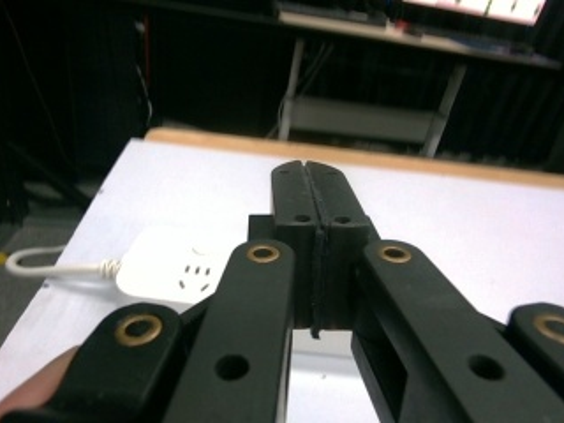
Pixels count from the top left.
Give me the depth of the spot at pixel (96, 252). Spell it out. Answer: twenty-nine centimetres
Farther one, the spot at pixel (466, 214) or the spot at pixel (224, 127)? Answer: the spot at pixel (224, 127)
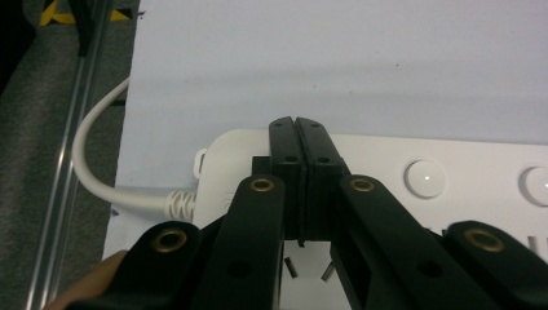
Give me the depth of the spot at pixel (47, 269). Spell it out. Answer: eighty-two centimetres
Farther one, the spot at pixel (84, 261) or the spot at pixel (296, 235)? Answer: the spot at pixel (84, 261)
